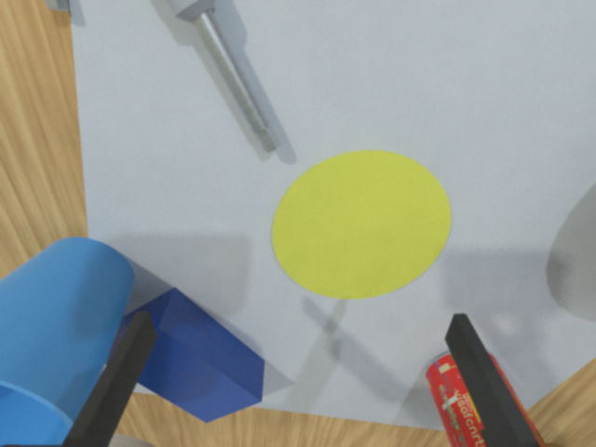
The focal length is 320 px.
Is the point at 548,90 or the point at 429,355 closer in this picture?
the point at 548,90

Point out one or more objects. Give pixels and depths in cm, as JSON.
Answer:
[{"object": "cup", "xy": [57, 335], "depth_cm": 12.7}, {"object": "block", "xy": [196, 359], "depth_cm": 18.9}, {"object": "coaster", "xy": [360, 224], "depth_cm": 17.1}]

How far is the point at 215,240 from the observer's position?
179mm

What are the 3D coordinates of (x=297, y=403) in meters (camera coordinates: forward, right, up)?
(0.277, 0.000, -0.156)

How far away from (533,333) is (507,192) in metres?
0.130

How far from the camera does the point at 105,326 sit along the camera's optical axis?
15.2cm

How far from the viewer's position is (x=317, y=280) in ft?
0.631

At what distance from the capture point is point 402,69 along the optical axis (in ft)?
0.437

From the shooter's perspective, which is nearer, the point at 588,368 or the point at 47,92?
the point at 47,92

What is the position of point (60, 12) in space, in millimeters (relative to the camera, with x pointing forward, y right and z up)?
(122, -90, 80)

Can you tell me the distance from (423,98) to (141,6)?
4.64 inches

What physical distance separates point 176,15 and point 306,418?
1.038 feet

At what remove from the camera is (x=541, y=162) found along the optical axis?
0.158 meters

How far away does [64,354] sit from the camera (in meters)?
0.126

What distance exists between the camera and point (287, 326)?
0.724 feet

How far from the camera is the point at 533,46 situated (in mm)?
130

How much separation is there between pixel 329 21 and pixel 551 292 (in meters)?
0.214
